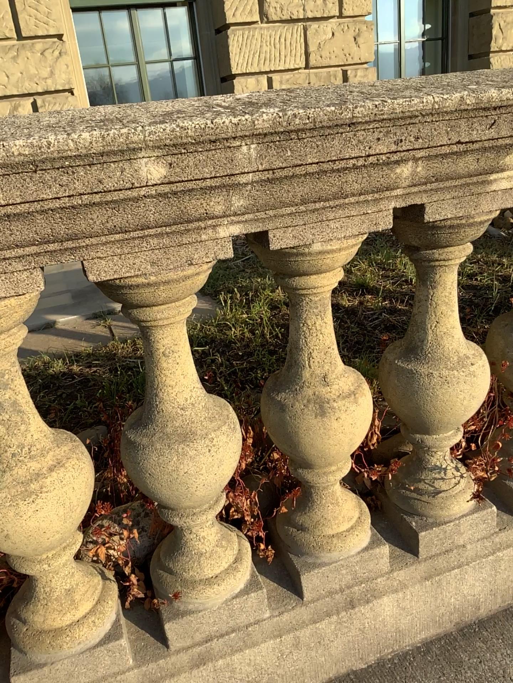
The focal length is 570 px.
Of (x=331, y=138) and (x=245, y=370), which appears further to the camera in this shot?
(x=245, y=370)

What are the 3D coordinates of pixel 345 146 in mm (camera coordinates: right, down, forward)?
(112, -235, 711)

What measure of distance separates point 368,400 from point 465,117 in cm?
48

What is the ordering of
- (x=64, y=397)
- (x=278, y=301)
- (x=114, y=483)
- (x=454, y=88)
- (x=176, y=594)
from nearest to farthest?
(x=454, y=88) → (x=176, y=594) → (x=114, y=483) → (x=64, y=397) → (x=278, y=301)

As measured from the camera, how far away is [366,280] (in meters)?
2.20

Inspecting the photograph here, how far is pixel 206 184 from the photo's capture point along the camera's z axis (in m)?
0.69

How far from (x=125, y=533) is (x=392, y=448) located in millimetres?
597

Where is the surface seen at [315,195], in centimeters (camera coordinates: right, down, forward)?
(8, -19, 77)

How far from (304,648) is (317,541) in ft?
0.65

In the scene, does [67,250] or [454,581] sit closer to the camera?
[67,250]

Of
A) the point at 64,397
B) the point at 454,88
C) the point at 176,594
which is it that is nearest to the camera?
the point at 454,88

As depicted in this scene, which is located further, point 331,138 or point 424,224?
point 424,224

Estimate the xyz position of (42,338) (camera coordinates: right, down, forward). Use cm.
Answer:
(-82, 2, 219)

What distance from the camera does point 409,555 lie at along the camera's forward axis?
3.71 ft

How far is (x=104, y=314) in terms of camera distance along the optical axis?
237cm

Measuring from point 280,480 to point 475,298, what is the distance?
3.96 feet

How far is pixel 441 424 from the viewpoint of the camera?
3.53 ft

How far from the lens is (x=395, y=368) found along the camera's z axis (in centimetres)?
107

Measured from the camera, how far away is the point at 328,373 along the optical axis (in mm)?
974

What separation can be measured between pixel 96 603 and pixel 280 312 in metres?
1.28

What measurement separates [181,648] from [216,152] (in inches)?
33.2

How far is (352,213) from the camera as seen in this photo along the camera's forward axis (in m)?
0.83

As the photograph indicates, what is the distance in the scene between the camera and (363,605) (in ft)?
3.61
